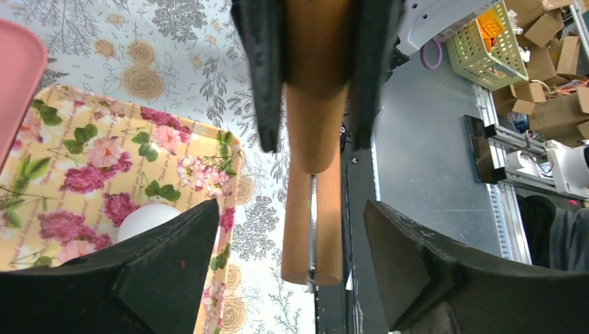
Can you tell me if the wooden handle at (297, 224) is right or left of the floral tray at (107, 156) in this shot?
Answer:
right
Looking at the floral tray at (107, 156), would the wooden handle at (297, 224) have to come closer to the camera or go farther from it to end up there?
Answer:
farther
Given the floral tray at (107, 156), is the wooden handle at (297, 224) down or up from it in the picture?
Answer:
down
